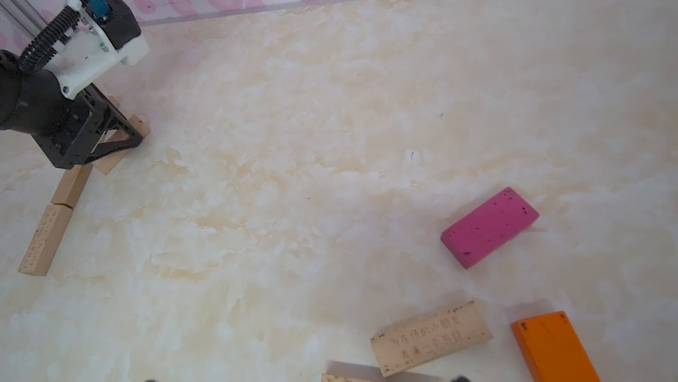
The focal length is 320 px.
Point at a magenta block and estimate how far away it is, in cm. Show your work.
Pixel: (490, 226)
Opposite edges: (452, 253), (526, 201)
Size in the image = √((526 - 452)² + (253 - 201)²) = 90 px
Physical size ≈ 6.4 cm
Depth = focal length × physical size / size in the image = 320 × 6.4 / 90 = 22.8 cm
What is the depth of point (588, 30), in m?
0.294
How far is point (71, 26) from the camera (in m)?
0.250
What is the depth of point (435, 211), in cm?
26.4
